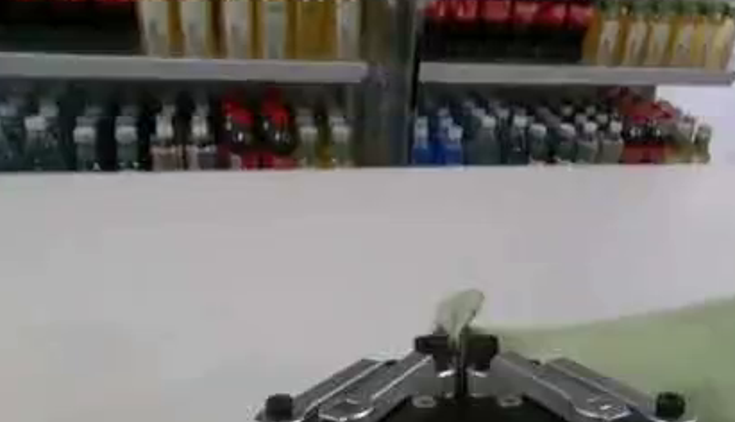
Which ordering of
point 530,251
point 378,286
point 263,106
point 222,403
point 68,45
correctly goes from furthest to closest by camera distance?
point 263,106 > point 68,45 > point 530,251 > point 378,286 > point 222,403

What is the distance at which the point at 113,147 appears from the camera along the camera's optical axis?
49.83 inches

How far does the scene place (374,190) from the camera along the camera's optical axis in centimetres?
53.8

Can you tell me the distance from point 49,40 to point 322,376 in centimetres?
103.8

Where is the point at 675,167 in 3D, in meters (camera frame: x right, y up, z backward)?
(0.345, 0.049, -0.632)

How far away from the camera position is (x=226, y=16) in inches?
45.72

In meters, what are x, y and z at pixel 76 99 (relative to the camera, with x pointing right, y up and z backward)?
(-0.628, 0.243, -1.328)

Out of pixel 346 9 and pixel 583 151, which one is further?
pixel 583 151

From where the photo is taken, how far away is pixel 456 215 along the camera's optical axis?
505 mm

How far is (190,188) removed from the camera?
0.519m

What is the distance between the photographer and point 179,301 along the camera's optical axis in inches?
15.03

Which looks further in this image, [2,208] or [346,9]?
[346,9]

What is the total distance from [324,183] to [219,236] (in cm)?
12.5

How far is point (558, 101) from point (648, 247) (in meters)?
1.232

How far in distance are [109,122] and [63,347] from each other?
1033mm

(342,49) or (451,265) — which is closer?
(451,265)

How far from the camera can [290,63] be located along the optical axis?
1.200m

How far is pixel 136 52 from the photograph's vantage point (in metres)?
1.144

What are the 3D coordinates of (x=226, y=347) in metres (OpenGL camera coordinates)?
(-0.080, -0.078, -0.346)

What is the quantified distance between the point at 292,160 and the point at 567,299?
0.968 m

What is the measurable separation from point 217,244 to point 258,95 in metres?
0.986

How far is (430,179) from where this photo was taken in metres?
0.565

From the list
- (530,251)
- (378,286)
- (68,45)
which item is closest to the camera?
(378,286)
